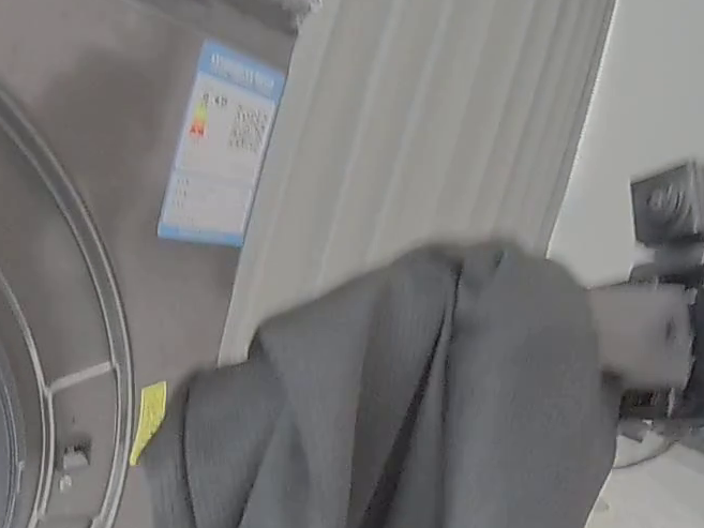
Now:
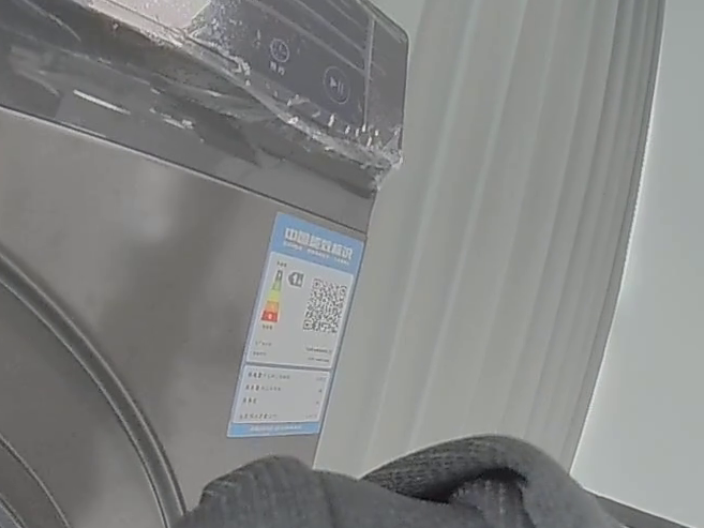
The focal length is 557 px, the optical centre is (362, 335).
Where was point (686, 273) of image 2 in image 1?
[635, 171]
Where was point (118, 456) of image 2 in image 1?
[63, 248]
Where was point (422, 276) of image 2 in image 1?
[367, 149]
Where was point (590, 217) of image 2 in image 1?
[542, 107]
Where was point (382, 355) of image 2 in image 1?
[324, 223]
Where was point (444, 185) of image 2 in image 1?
[392, 61]
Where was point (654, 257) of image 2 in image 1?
[605, 153]
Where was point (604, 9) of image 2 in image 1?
out of view
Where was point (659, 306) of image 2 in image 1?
[606, 202]
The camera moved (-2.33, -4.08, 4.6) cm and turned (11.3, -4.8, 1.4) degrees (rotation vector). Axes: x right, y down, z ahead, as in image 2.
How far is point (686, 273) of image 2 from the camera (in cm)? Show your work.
Same point in image 1: (635, 171)
Lens distortion: too large to triangulate
Estimated depth: about 216.3 cm
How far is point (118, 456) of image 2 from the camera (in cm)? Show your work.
Same point in image 1: (63, 248)
Lens distortion: too large to triangulate
Estimated depth: about 22.2 cm
